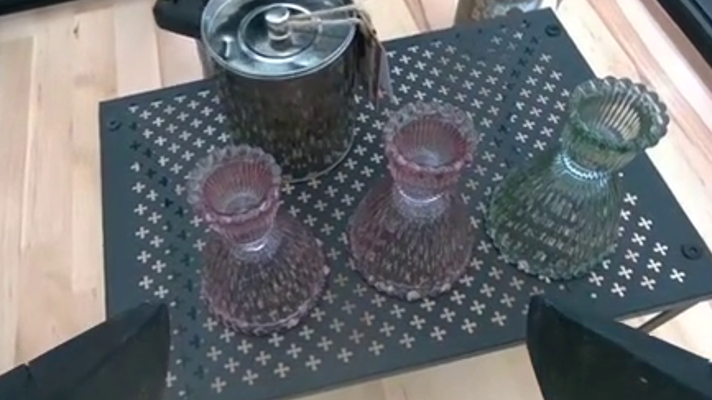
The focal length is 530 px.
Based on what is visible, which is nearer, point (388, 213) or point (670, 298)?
point (388, 213)

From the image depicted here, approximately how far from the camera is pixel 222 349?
0.859 feet

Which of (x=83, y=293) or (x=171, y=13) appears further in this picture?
(x=83, y=293)

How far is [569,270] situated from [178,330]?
205 mm

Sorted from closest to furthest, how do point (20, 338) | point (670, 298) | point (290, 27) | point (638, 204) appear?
point (290, 27)
point (670, 298)
point (638, 204)
point (20, 338)

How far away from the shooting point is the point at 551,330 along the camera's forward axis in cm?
9.9

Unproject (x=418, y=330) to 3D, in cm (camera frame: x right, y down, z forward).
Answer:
(3.1, 6.6, 27.0)

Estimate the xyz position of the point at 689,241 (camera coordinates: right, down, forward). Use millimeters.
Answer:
(177, 22, 300)

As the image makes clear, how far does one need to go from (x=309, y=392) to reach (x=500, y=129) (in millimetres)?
195

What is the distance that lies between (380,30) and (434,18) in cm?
6.0

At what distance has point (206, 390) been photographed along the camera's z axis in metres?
0.251

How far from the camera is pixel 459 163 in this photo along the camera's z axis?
213 millimetres

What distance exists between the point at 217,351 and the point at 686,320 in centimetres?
35.6

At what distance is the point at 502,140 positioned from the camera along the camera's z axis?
0.335 meters

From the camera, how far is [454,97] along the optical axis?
0.352m

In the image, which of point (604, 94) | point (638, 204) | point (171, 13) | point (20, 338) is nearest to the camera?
point (604, 94)

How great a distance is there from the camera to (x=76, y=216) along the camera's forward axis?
1.499ft

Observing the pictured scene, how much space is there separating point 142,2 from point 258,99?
441 mm

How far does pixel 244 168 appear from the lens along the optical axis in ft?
0.711

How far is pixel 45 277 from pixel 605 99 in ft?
1.406

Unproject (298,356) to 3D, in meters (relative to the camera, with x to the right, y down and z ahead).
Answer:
(-0.029, 0.078, 0.261)

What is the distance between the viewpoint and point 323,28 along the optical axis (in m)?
0.258
